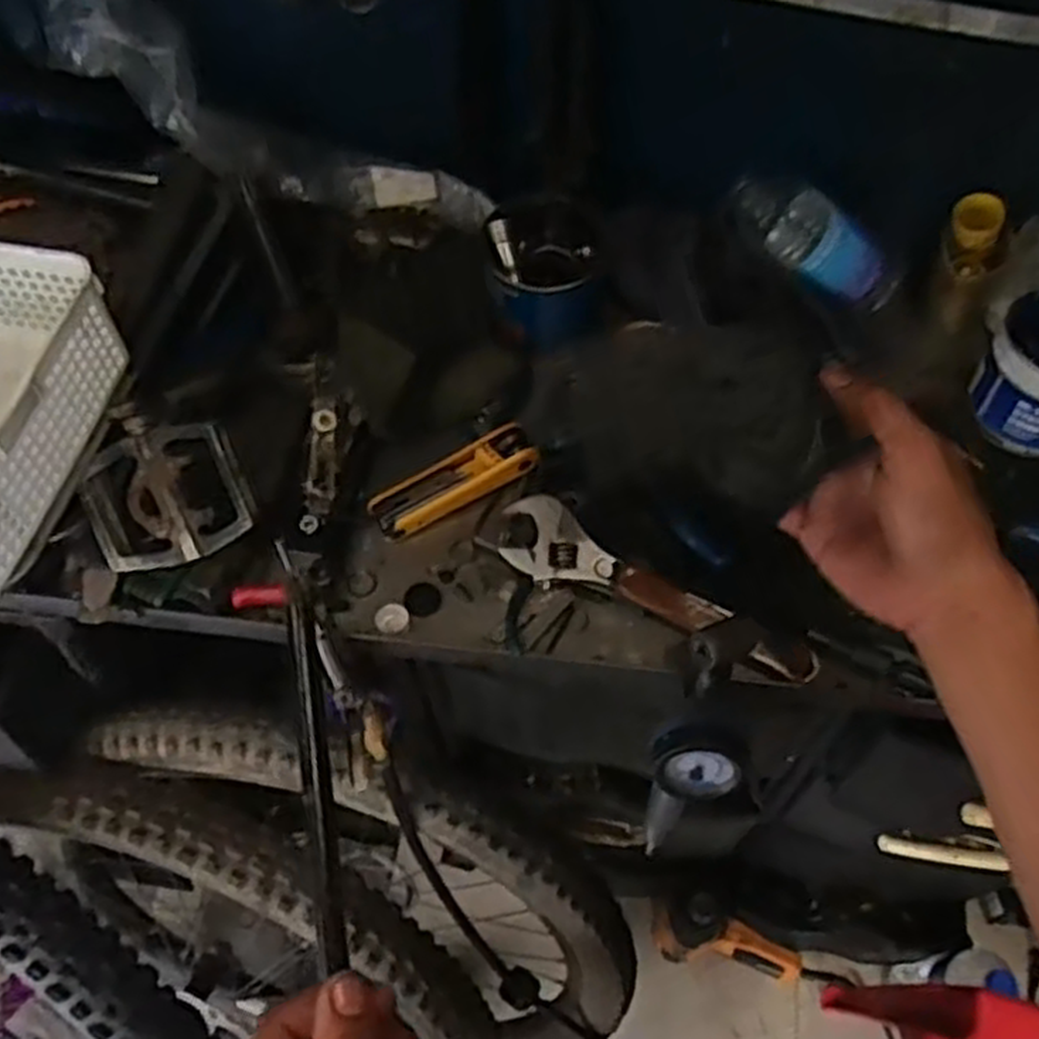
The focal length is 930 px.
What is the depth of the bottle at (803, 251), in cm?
76.3
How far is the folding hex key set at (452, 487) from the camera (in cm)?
71.1
